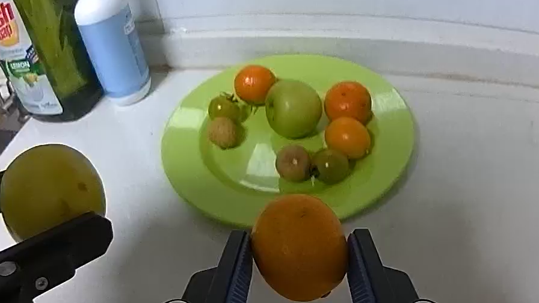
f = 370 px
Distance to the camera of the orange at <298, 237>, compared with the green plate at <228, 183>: closer.
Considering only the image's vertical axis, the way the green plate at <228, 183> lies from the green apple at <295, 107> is down.
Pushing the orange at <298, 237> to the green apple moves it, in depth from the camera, farther
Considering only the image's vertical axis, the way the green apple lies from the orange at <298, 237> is up.
